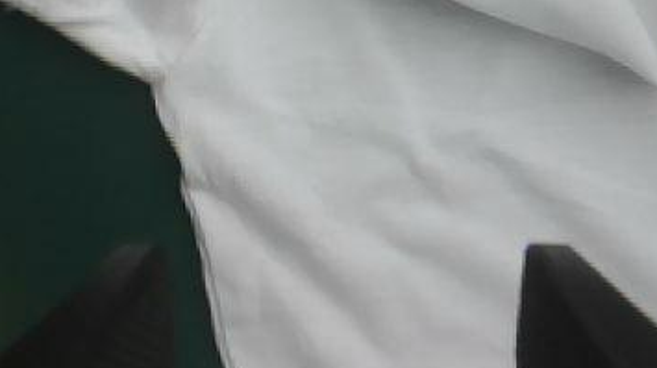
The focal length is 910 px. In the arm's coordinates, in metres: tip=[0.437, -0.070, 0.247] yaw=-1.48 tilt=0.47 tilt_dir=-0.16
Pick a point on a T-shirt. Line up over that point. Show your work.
T-shirt: at (445, 30)
Spot straight below the gripper: (281, 221)
Error right in the picture ≈ 0.056 m
Error up in the picture ≈ 0.060 m
Picture right, in the arm's axes = (cos(yaw), sin(yaw)) = (cos(-1.48), sin(-1.48)) = (0.091, -0.996)
Picture up, in the arm's axes = (-sin(yaw), cos(yaw)) = (0.996, 0.091)
Move = error right * picture right + error up * picture up = 0.056 * (0.091, -0.996) + 0.060 * (0.996, 0.091) = (0.065, -0.050) m
Target = tip + move = (0.437, -0.070) + (0.065, -0.050) = (0.502, -0.120) m
Length of the move = sqrt(0.065^2 + (-0.050)^2) = 0.082 m
Lined up to begin with (within 0.02 m)? 0.082 >= 0.02, so no
